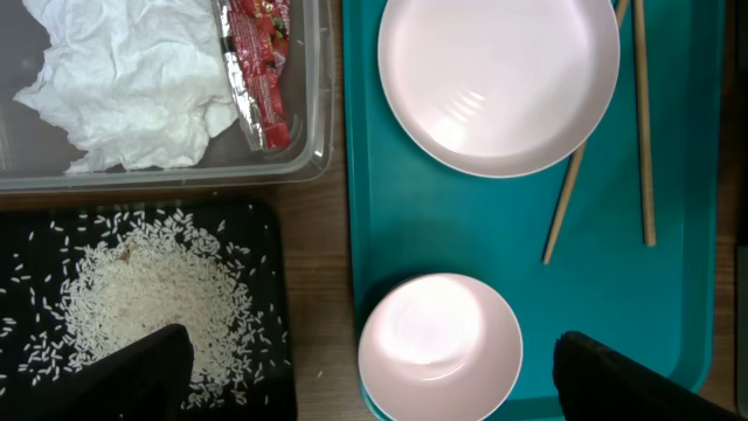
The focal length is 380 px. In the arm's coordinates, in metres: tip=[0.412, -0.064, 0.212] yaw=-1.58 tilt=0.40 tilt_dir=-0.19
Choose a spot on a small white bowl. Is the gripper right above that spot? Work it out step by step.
Small white bowl: pixel (440, 346)
Going straight down, the gripper lands at: (353, 239)
Offset right in the image ≈ 0.073 m
Offset up in the image ≈ -0.091 m
Image right, in the arm's axes = (cos(yaw), sin(yaw)) = (cos(-1.58), sin(-1.58)) = (-0.009, -1.000)
Image up, in the arm's axes = (-sin(yaw), cos(yaw)) = (1.000, -0.009)
Move = offset right × image right + offset up × image up = 0.073 × (-0.009, -1.000) + (-0.091) × (1.000, -0.009) = (-0.092, -0.072) m
Goal = tip + move = (0.412, -0.064) + (-0.092, -0.072) = (0.320, -0.136) m
Distance to move = √((-0.092)² + (-0.072)²) = 0.117 m
Lined up (within 0.02 m)? 0.117 ≥ 0.02, so no
